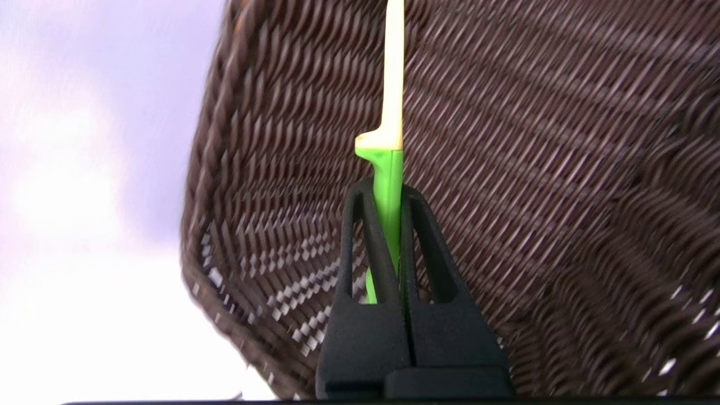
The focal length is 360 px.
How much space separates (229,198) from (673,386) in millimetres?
172

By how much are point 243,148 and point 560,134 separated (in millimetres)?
146

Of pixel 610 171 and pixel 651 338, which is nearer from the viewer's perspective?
pixel 651 338

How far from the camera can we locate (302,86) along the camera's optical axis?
0.165 m

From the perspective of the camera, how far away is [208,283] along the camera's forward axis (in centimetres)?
17.9

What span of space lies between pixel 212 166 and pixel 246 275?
6.3cm

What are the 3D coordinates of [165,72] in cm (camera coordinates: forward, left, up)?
(17.0, 9.2, 6.3)

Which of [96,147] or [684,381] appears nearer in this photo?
[684,381]

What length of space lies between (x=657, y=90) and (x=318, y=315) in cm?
18.4

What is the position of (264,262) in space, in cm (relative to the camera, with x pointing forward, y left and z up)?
(19.5, 5.1, -3.1)

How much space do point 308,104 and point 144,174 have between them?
0.094 metres

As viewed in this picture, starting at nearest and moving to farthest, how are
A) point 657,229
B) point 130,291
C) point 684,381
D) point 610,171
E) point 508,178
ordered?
point 684,381 → point 657,229 → point 610,171 → point 508,178 → point 130,291

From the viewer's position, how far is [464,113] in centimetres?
19.1

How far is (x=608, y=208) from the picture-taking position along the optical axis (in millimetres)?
160

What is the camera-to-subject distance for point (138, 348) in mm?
249

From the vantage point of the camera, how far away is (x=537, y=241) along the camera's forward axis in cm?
18.0

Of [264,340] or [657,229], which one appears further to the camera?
[264,340]

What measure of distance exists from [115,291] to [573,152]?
0.259 metres

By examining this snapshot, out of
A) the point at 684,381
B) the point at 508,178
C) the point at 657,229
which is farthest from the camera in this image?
the point at 508,178

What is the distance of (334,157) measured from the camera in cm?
20.7

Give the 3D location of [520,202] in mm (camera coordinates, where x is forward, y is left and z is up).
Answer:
(182, -81, 1)

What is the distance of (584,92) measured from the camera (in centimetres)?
16.1

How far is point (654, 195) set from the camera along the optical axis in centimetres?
13.6
